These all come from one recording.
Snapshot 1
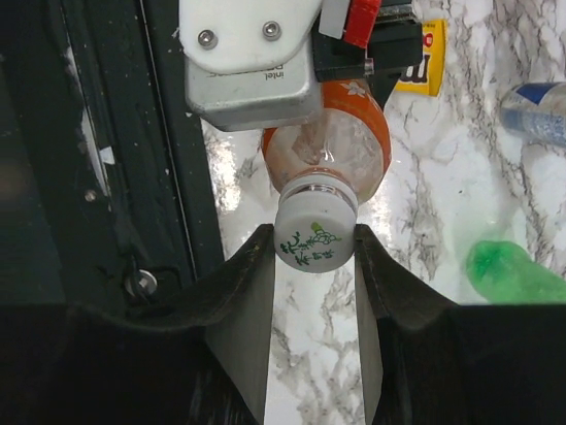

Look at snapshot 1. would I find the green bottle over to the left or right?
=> Right.
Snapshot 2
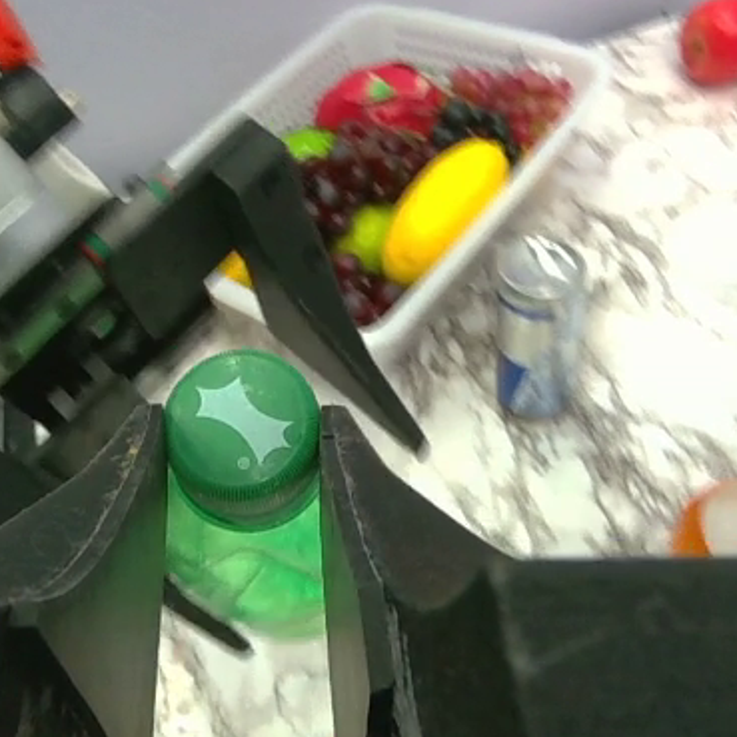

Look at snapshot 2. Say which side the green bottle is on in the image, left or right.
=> Left.
